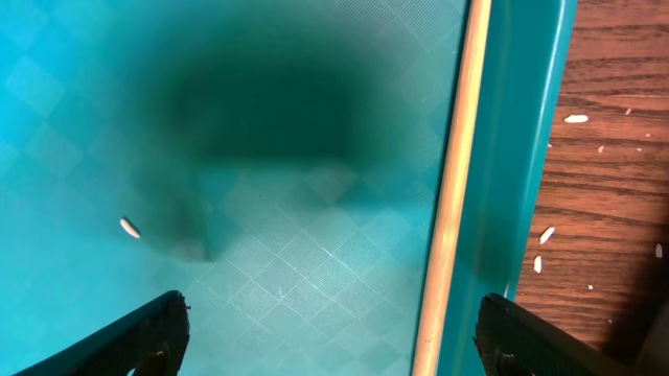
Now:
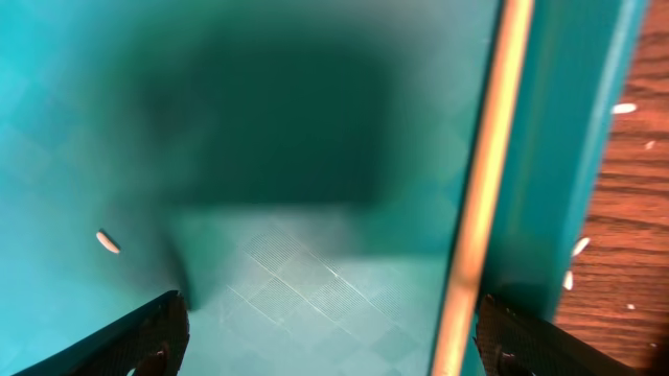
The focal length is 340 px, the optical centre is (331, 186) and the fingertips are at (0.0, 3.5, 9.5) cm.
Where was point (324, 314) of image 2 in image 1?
[320, 290]
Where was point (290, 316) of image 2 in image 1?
[290, 293]
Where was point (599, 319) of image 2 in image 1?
[565, 298]
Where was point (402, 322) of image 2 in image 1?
[390, 297]
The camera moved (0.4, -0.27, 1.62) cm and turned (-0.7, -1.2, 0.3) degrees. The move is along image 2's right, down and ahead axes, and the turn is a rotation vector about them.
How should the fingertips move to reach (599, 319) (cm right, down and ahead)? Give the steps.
Same point in image 1: (565, 298)
Lens distortion: small
With the camera's turn undone = (565, 298) rotated by (0.7, 1.2, -0.3) degrees = (575, 294)
Disparity in y = 294 − 319 = -25 px
Pixels from centre = 294 − 186 = 108 px
Depth = (focal length × move down − pixels from centre × move ahead) / disparity = (340 × (-0.27) − 108 × 1.62) / (-25) = (-91.8 − 174.96) / (-25) = -266.76 / (-25) = 10.7 cm
Right of the camera = (x − centre x) × depth / focal length = (599 − 331) × 10.7 / 340 = 8.4 cm
Down from the camera = (y − centre y) × depth / focal length = (319 − 186) × 10.7 / 340 = 4.2 cm
From the fingertips = (right, down, depth) − fingertips = (8.4, 4.2, 10.7) − (0.0, 3.5, 9.5) = (8.4, 0.7, 1.2) cm
Between the fingers? no
